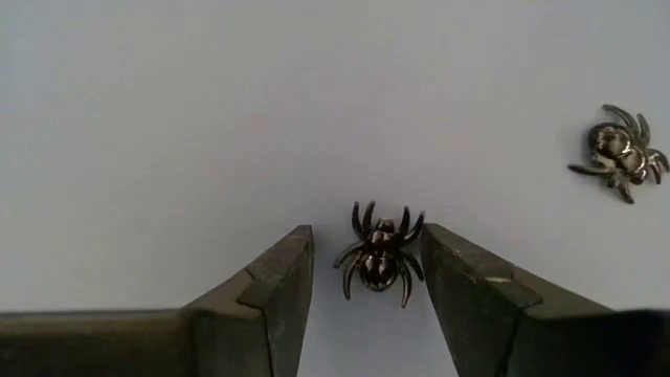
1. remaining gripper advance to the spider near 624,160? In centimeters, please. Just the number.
0.8
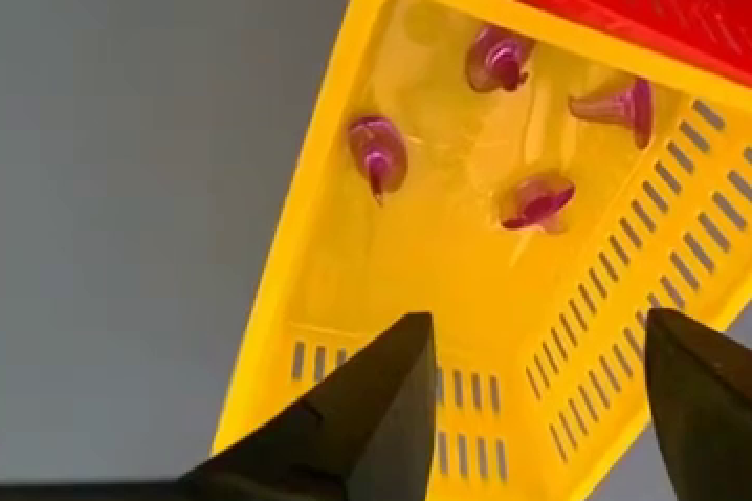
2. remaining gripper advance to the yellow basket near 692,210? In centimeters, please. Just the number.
8.1
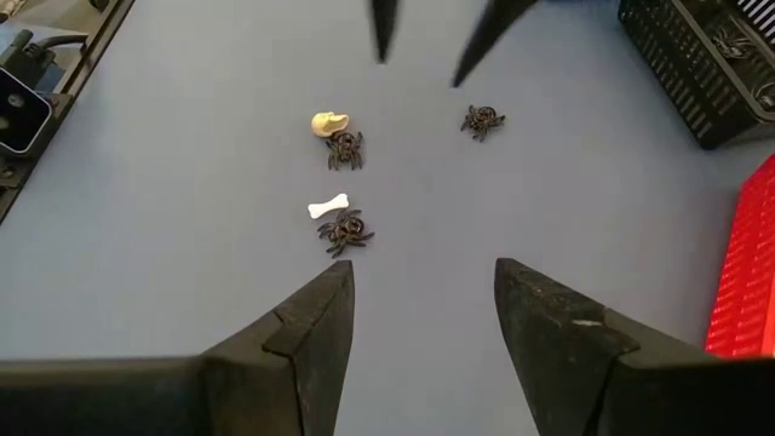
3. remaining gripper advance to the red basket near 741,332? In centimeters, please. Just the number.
5.1
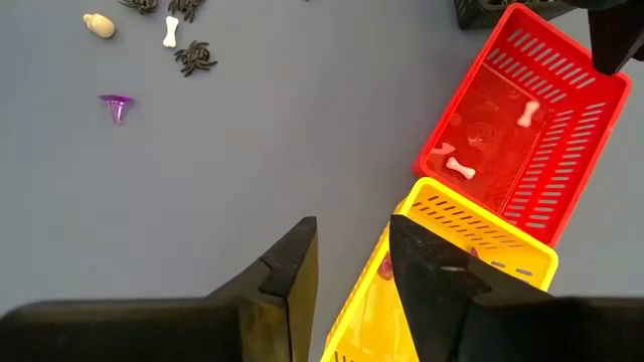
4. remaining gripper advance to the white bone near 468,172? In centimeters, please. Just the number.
16.5
